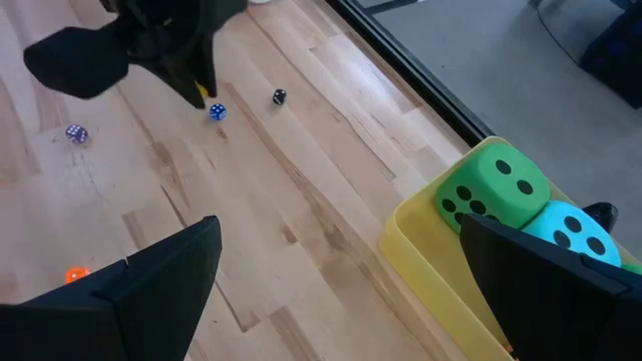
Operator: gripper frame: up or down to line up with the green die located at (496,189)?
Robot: down
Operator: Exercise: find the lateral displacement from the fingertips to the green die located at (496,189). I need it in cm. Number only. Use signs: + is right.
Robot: +15.6
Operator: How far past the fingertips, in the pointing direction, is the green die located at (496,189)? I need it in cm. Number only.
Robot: 18.9
